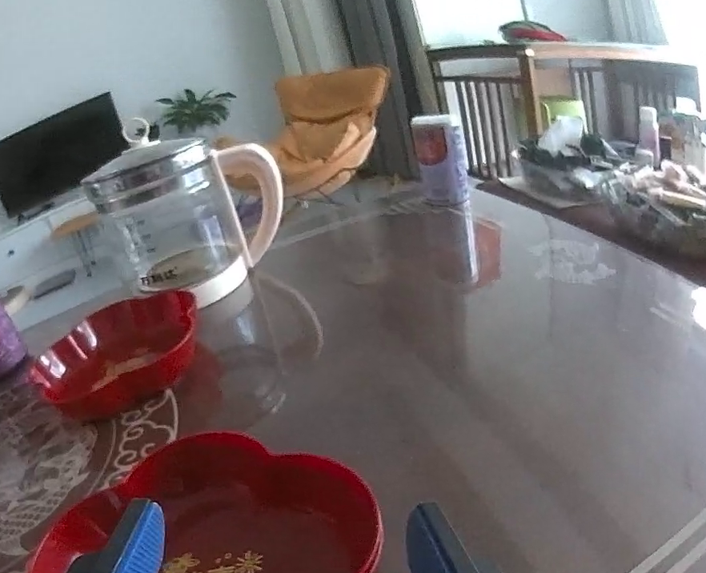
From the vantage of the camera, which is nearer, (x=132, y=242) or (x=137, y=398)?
(x=137, y=398)

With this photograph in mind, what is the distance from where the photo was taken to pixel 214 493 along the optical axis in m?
0.256

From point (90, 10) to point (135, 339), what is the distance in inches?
113.31

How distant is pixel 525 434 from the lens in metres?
0.284

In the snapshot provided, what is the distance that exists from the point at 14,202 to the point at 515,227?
2.951 metres

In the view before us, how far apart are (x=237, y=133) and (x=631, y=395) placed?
2.967m

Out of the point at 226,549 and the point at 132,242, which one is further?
the point at 132,242

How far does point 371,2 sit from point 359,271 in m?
2.310

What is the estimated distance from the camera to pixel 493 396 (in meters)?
0.322

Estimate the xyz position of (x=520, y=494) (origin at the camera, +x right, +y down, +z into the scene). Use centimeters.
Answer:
(9.6, 10.9, 24.4)

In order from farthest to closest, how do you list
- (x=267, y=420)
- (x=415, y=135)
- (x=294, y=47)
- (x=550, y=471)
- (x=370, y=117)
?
(x=294, y=47) → (x=370, y=117) → (x=415, y=135) → (x=267, y=420) → (x=550, y=471)

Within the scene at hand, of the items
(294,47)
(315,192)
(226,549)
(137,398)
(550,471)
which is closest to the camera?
(226,549)

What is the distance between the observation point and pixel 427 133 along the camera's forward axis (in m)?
0.637

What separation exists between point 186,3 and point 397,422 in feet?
10.054

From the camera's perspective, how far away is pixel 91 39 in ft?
7.894

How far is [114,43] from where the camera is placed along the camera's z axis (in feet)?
8.107

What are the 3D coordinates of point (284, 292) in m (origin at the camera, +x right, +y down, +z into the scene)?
(-0.072, 0.006, 0.524)

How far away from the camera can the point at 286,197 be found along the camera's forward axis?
1.862 meters

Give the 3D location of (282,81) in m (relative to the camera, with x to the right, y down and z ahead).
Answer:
(-0.323, -1.065, 2.372)

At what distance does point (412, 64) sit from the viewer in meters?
2.395

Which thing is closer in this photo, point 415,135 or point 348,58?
point 415,135

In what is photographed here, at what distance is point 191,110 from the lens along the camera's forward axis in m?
2.745

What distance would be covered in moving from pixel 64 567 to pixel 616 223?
779 millimetres
